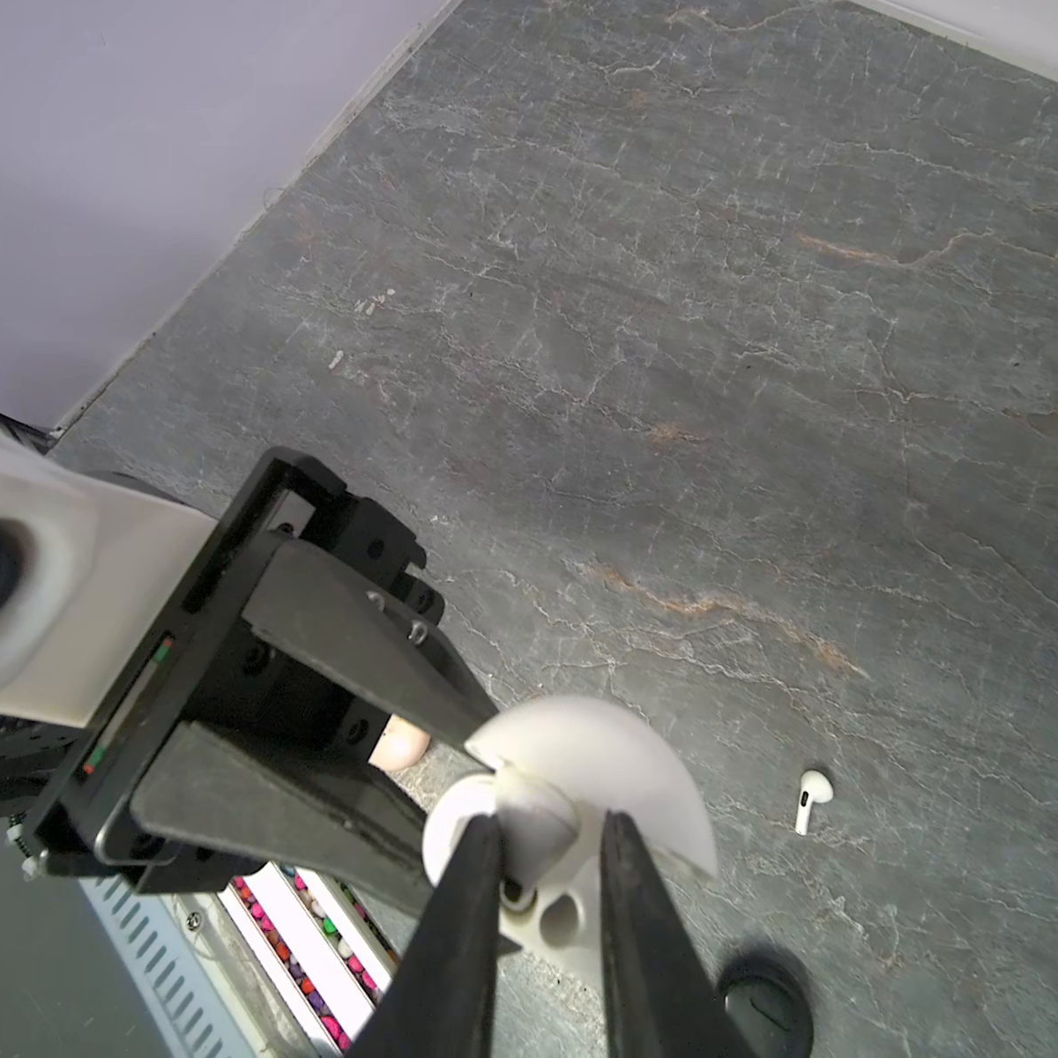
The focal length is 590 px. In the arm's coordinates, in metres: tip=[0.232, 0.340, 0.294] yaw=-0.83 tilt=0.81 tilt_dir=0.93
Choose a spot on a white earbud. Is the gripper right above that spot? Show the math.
White earbud: at (812, 787)
Where the gripper would land: (548, 851)
Error right in the image: about 0.096 m
Error up in the image: about -0.009 m, ignoring height (the point only appears above the landing spot because of the viewpoint)
Image right, in the arm's axes = (cos(yaw), sin(yaw)) = (cos(-0.83), sin(-0.83)) = (0.675, -0.738)
Image up, in the arm's axes = (-sin(yaw), cos(yaw)) = (0.738, 0.675)
Move = error right * image right + error up * image up = 0.096 * (0.675, -0.738) + (-0.009) * (0.738, 0.675) = (0.058, -0.077) m
Goal = tip + move = (0.232, 0.340) + (0.058, -0.077) = (0.290, 0.263) m
Distance to move = sqrt(0.058^2 + (-0.077)^2) = 0.096 m
Lined up (within 0.02 m)? 0.096 >= 0.02, so no
